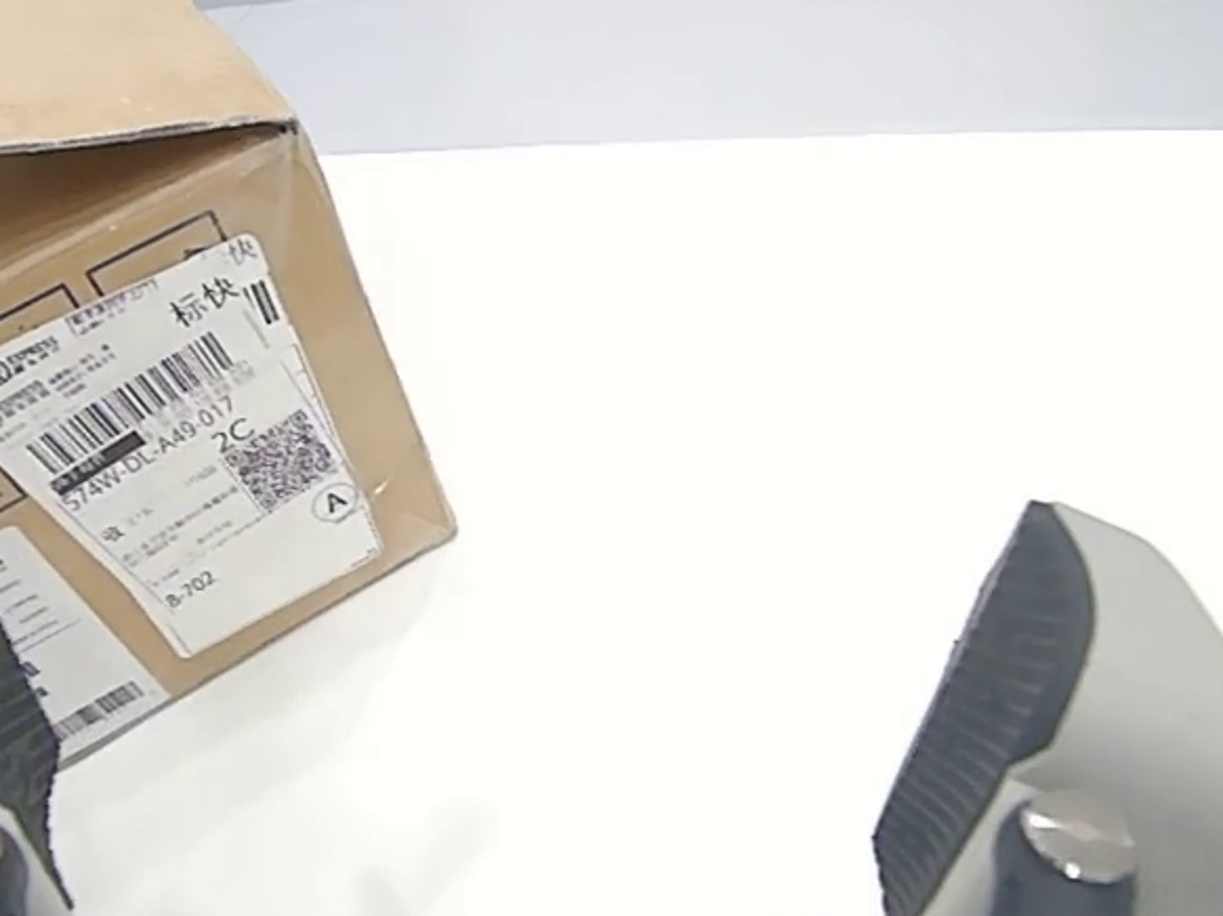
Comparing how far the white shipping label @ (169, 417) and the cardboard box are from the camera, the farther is the white shipping label.
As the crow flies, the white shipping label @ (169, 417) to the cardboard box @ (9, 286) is 2 in.
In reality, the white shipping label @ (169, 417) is 3 in wide.
